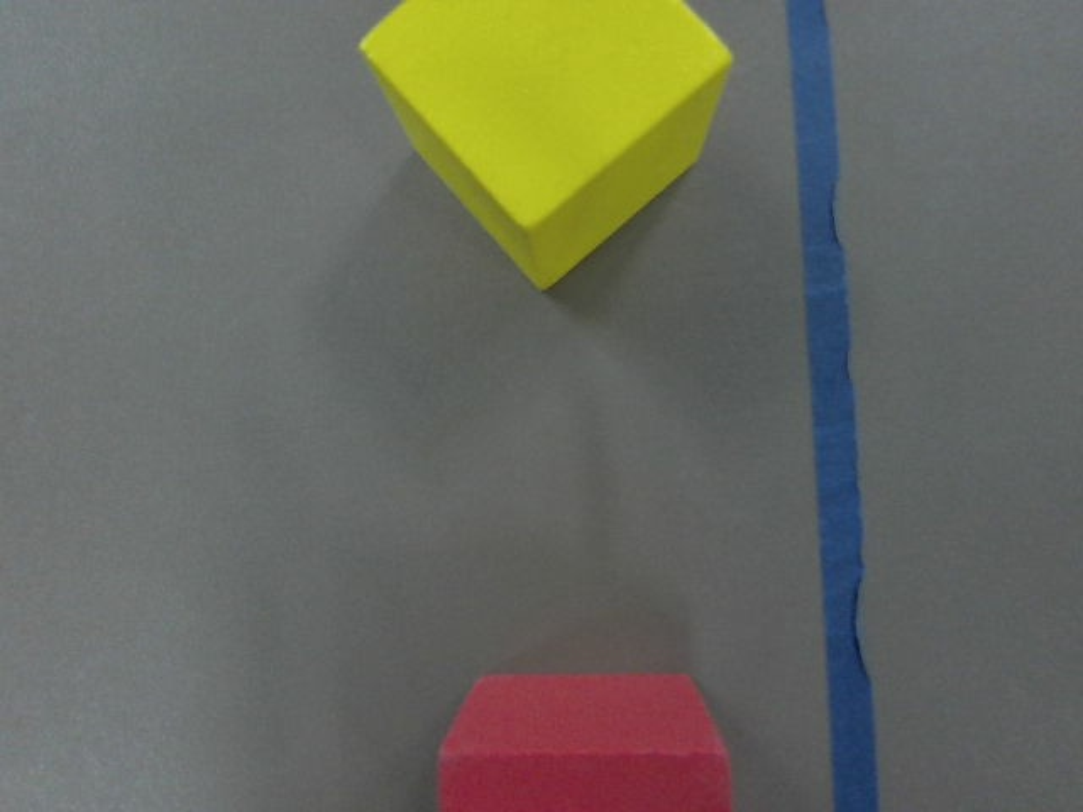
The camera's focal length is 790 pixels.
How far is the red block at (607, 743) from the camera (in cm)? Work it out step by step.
Actual size ≈ 4.8 cm
Edge pixels: (444, 743), (723, 743)
Size in pixels = 723 − 444 = 279 px
Distance = focal length × actual size / size in pixels = 790 × 4.8 / 279 = 13.6 cm
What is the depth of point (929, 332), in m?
0.189
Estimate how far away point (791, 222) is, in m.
0.192
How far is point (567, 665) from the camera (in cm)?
18.8
